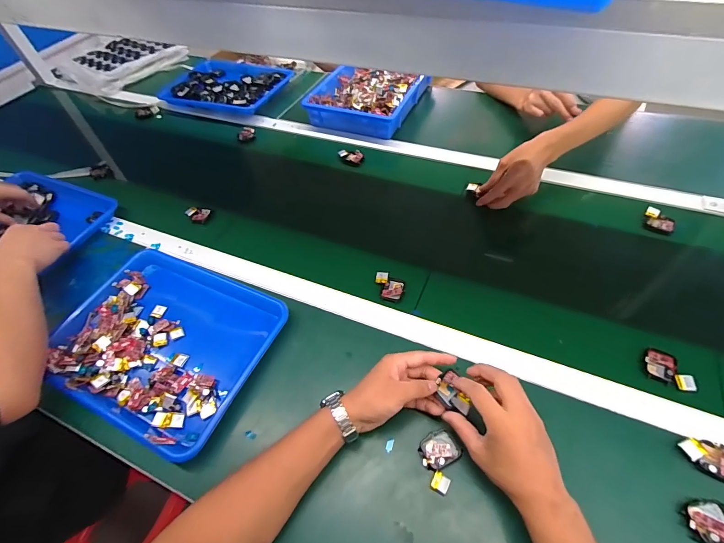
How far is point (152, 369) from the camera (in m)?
0.517
